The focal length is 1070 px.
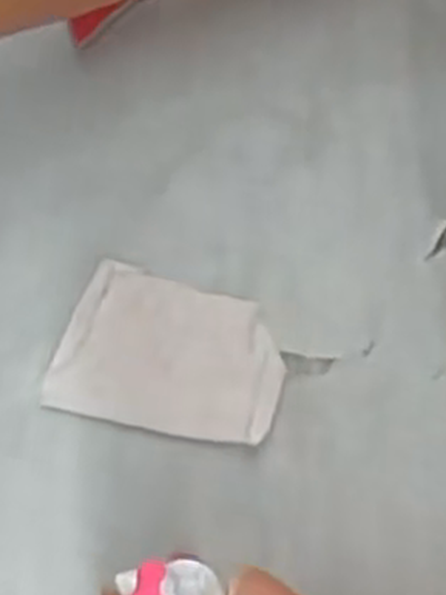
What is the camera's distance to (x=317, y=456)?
307 mm

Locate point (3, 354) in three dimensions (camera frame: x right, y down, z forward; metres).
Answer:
(-0.065, 0.017, 0.319)

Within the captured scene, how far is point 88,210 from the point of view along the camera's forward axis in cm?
32.9

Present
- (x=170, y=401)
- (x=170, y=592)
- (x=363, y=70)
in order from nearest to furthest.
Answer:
(x=170, y=592) → (x=170, y=401) → (x=363, y=70)

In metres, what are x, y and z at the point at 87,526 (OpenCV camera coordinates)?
(-0.037, 0.062, 0.304)

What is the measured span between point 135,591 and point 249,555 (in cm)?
8.1

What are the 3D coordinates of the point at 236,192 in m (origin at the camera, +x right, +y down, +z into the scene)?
(0.004, -0.033, 0.333)

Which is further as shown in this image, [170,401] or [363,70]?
[363,70]

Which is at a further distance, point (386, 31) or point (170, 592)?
point (386, 31)

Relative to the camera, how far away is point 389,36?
0.348 m

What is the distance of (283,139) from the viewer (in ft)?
1.108

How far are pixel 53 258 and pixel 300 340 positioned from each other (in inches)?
3.05

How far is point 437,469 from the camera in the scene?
1.012 feet

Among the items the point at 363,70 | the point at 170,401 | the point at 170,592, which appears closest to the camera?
the point at 170,592

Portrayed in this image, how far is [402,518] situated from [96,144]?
14.2 cm

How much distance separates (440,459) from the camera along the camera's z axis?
0.309 metres

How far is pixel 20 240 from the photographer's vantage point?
1.066ft

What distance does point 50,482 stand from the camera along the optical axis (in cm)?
30.8

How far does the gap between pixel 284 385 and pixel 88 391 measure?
56 mm

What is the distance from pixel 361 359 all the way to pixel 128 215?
3.21 inches

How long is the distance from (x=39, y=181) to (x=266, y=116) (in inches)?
2.94

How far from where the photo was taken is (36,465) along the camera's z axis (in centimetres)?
31.0
